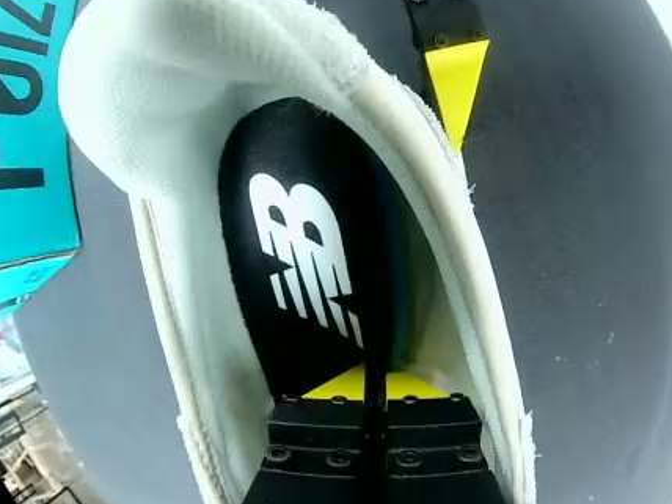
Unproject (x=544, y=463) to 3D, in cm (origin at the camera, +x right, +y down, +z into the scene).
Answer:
(11.4, 12.5, 13.3)

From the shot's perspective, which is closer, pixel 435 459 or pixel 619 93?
pixel 435 459

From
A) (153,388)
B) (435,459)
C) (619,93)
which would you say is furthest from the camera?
(153,388)

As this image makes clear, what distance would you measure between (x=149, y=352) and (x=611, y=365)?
272 millimetres

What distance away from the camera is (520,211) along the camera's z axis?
0.396ft

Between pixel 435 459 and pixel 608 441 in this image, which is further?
pixel 608 441

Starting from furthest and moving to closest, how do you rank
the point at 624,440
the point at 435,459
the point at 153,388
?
the point at 153,388 > the point at 624,440 > the point at 435,459

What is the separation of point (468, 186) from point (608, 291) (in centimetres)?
8.5

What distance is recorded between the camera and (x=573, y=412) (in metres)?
0.13

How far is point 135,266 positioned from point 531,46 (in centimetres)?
24.4

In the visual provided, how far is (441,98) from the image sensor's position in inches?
3.46

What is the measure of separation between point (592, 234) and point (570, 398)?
8.4 cm

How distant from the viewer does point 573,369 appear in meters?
0.12

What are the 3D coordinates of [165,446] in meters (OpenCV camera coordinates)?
(-0.142, 0.156, 0.209)

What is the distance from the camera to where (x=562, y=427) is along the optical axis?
0.420 feet

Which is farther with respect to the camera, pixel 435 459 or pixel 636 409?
pixel 636 409

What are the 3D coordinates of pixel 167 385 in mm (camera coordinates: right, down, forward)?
(-116, 90, 191)

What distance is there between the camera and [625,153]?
10.2cm

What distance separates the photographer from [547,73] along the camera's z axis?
107 mm

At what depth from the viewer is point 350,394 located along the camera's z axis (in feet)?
0.31

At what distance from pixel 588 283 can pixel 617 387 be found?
0.07m

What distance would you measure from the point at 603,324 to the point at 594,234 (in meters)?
0.04

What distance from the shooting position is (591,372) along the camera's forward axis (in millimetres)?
121
